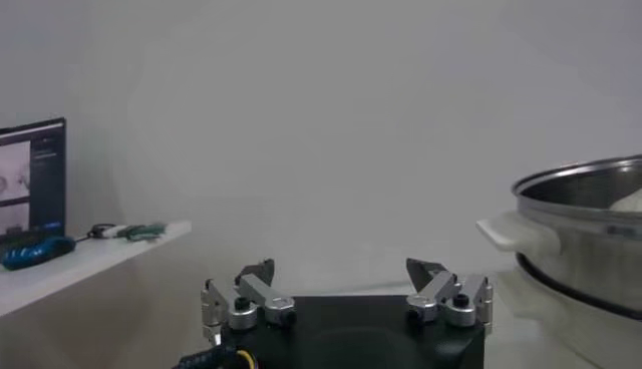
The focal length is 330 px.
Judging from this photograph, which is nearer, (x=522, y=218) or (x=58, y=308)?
(x=522, y=218)

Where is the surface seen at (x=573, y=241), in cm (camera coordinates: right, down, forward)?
(18.7, 4.0, 24.4)

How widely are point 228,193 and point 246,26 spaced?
0.340 meters

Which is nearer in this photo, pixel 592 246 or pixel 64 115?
pixel 592 246

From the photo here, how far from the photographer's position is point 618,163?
0.388m

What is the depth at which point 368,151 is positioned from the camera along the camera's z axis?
65.0cm

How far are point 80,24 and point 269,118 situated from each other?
1.534ft

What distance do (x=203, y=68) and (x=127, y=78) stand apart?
0.176 m

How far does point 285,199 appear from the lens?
2.260 feet

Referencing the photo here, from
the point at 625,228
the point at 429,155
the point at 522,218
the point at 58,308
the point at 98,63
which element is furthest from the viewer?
the point at 58,308

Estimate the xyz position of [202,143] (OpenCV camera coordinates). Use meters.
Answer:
(-0.259, -0.093, 0.699)

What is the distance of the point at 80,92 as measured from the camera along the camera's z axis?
2.374ft

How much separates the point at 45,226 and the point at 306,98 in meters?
0.560

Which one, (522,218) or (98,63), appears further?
(98,63)

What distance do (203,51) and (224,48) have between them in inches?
1.82

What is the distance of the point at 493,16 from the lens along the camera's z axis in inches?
23.03

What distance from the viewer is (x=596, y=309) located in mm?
234

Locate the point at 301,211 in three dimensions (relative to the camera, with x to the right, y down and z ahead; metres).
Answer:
(-0.047, 0.049, 0.687)

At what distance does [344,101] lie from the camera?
0.644 m

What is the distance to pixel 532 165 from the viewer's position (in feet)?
2.002

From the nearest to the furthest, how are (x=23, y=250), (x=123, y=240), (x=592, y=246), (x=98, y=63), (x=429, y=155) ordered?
1. (x=592, y=246)
2. (x=23, y=250)
3. (x=123, y=240)
4. (x=429, y=155)
5. (x=98, y=63)

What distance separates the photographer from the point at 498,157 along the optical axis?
0.617m

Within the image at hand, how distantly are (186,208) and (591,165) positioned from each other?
2.335 ft
